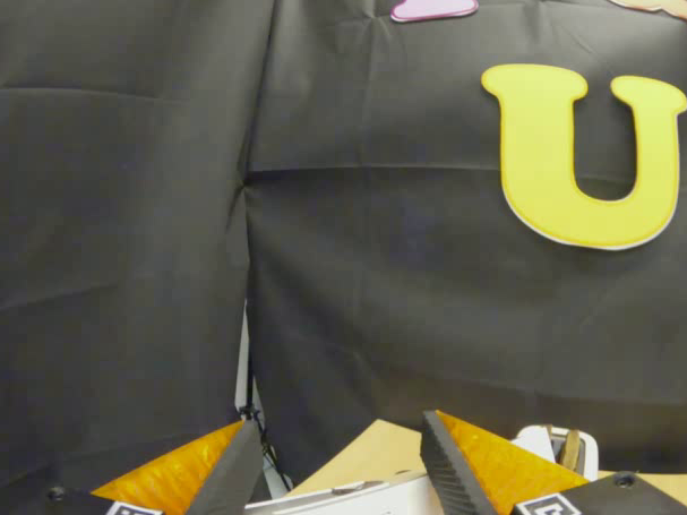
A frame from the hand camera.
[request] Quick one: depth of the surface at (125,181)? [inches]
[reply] 22.6 in
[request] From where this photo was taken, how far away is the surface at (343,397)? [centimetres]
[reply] 76.0 cm
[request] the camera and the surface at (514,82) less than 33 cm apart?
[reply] No
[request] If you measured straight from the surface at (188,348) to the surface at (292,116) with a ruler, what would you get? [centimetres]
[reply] 64.1 cm
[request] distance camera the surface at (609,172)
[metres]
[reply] 0.440 m
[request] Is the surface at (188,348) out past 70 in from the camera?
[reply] No
